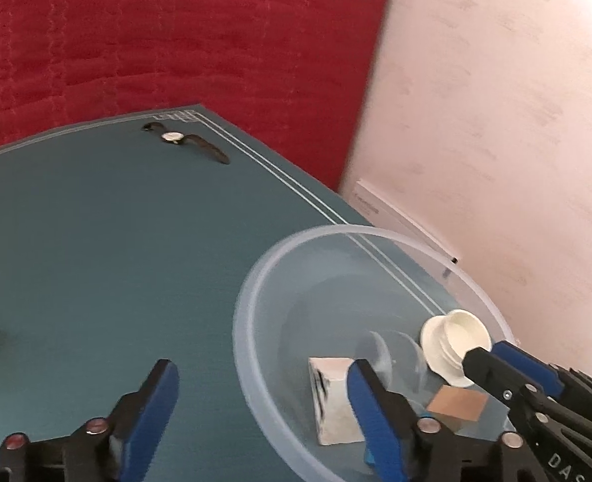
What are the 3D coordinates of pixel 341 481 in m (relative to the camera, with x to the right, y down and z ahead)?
(0.022, 0.099, 0.100)

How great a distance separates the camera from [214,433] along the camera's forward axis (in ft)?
0.442

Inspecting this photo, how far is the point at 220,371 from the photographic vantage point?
6.51 inches

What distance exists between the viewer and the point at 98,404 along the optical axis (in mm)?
126

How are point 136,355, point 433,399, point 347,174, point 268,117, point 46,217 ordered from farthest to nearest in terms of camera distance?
point 347,174, point 268,117, point 46,217, point 433,399, point 136,355

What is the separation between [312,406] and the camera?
161mm

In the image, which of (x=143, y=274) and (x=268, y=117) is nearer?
(x=143, y=274)

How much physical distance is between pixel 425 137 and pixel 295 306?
0.738 metres

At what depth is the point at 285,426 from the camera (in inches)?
4.64

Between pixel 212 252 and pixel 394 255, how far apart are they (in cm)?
15.8

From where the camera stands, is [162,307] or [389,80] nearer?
[162,307]

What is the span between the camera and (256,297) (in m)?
0.173

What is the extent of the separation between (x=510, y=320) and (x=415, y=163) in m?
0.499

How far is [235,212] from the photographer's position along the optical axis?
0.297 meters

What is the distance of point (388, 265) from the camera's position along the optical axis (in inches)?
10.69

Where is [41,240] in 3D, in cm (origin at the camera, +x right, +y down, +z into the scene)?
(-22.3, -0.9, 20.5)

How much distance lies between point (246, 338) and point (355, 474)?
0.329ft
